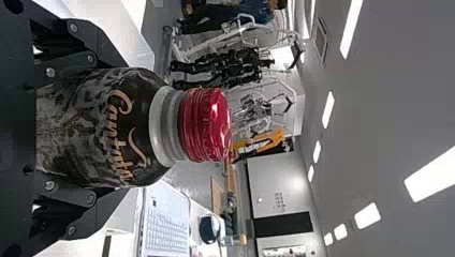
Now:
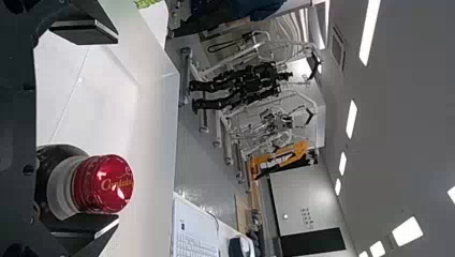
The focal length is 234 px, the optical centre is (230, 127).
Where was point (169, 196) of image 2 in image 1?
hidden
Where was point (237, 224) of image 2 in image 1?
[212, 205]
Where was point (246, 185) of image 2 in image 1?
[223, 169]
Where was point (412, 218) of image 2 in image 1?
[372, 204]
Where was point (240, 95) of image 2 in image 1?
[222, 79]
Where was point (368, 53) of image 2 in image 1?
[349, 46]
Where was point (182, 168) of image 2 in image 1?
hidden
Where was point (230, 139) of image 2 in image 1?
hidden
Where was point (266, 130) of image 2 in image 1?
[246, 115]
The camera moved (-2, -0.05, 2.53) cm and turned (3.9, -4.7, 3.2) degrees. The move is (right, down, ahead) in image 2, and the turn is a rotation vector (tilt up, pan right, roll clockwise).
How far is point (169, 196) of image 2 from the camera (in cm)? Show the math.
In image 1: hidden, so can't triangulate
Estimated depth ~ 32.1 cm
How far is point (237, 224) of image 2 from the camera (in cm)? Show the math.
In image 1: (212, 205)
Lens distortion: small
Corrected for the turn = (212, 205) rotated by (-3.9, 4.7, -3.2) degrees = (236, 223)
Parallax in x = 236 - 237 = -1 px, too small to triangulate
Estimated depth ~ 398.9 cm
